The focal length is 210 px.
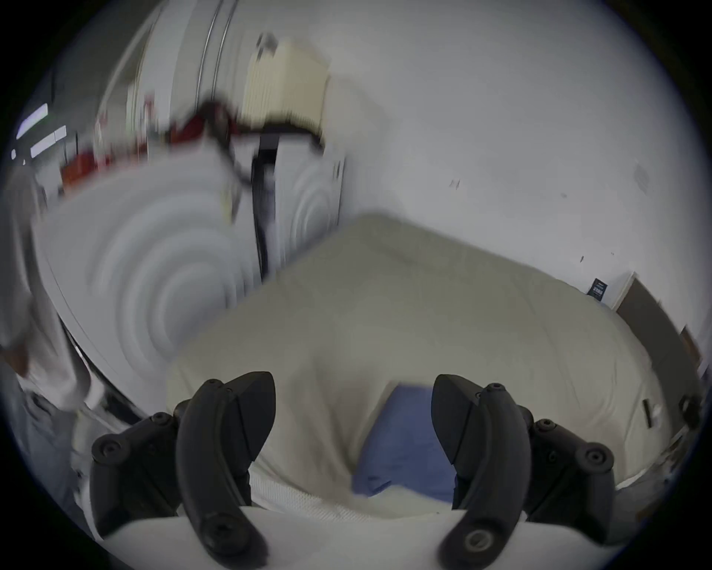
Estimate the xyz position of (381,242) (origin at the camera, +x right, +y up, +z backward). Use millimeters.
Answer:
(111, 196, -925)

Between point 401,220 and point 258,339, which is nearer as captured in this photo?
point 258,339

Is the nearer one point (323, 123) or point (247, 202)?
point (247, 202)

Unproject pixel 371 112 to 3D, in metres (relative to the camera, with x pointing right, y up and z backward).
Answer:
(0.080, 0.958, -0.902)

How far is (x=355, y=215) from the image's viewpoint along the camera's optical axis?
1268 millimetres

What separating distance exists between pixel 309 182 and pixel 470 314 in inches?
29.72

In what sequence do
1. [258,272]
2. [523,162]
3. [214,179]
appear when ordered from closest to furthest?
[214,179]
[258,272]
[523,162]

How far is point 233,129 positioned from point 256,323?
0.489 m

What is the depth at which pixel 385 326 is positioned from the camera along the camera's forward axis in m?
0.500

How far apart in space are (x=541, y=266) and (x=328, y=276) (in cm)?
125.2

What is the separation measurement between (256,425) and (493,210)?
1266 millimetres

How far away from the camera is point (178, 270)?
373 millimetres

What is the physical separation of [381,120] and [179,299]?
3.971 feet

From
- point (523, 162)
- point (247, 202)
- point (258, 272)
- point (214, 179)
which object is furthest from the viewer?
point (523, 162)

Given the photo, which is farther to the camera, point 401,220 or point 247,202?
point 401,220

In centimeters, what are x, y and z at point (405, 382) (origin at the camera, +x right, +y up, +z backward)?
(9.4, -18.9, -37.5)

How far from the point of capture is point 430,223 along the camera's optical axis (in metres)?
1.124

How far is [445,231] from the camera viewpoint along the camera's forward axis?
1.111m

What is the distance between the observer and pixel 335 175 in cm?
95.5

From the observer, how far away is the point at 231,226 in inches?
19.50

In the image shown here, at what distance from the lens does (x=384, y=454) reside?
0.227 meters

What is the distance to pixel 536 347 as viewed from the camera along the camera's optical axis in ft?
1.505

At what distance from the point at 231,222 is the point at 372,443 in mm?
590
